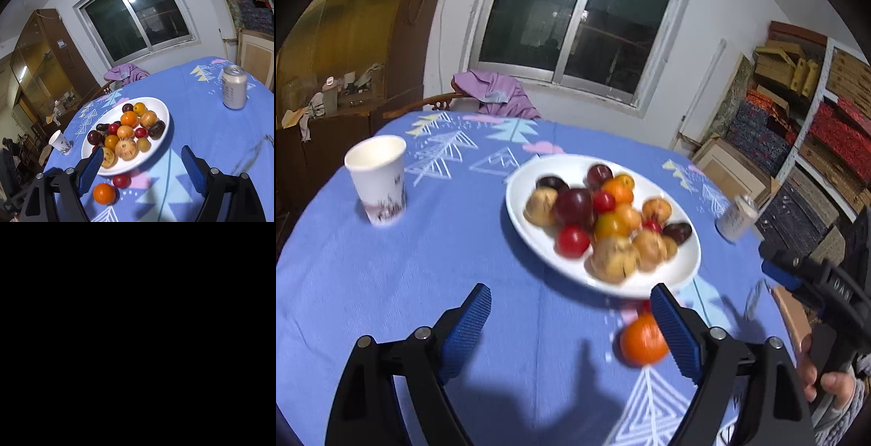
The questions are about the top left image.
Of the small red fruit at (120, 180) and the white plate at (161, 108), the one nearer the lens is the small red fruit.
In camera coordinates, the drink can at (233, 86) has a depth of 0.173 metres.
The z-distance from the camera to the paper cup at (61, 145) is 0.355 metres.
